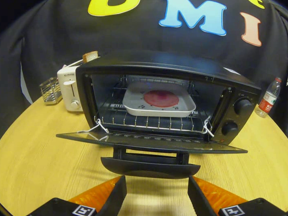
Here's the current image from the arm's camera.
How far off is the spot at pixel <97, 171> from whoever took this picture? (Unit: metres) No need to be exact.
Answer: Around 0.20 metres.
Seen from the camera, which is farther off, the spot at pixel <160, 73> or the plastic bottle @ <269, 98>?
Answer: The plastic bottle @ <269, 98>.
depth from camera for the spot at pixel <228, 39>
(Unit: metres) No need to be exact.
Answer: Around 0.51 metres.
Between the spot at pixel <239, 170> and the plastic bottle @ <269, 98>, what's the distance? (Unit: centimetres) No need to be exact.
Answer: Around 37 centimetres.
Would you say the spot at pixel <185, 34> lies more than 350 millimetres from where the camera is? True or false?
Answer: True.
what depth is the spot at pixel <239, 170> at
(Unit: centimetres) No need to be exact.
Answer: Around 19 centimetres.
